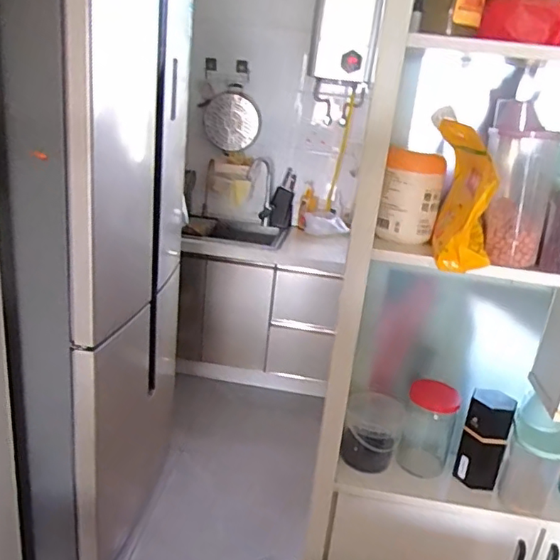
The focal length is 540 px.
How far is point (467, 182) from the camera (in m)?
0.810
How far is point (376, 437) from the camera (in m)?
1.037
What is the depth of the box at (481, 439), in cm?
104.8
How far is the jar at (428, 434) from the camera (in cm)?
109.0
